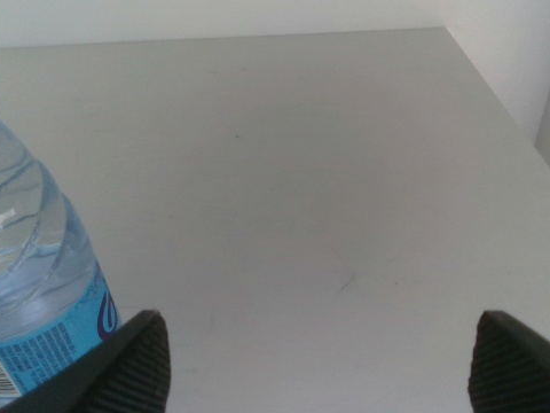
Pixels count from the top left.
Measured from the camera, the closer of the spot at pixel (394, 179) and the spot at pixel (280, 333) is the spot at pixel (280, 333).
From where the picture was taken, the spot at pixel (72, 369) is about 8.9 cm away.
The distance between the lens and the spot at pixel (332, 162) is 40.0 cm.
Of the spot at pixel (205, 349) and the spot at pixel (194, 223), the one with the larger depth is the spot at pixel (194, 223).
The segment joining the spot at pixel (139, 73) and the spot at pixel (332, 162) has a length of 26.1 cm.
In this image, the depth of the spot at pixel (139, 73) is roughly 54.8 cm.
